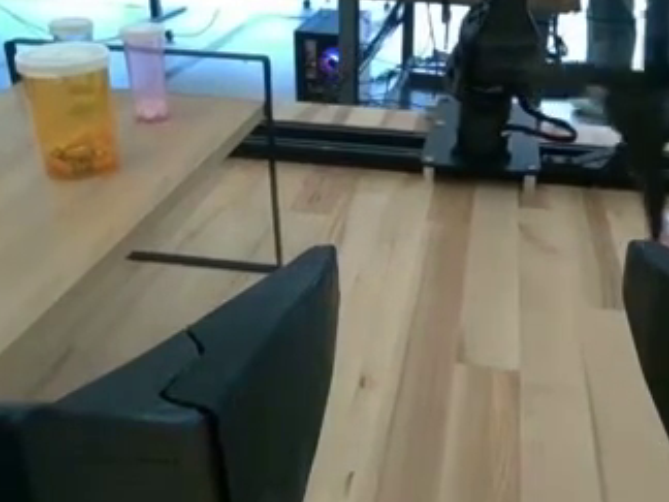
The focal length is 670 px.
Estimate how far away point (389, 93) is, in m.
2.856
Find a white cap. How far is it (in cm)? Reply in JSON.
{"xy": [62, 58], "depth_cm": 34.9}
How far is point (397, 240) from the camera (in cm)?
60.8
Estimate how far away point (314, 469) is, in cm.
37.7
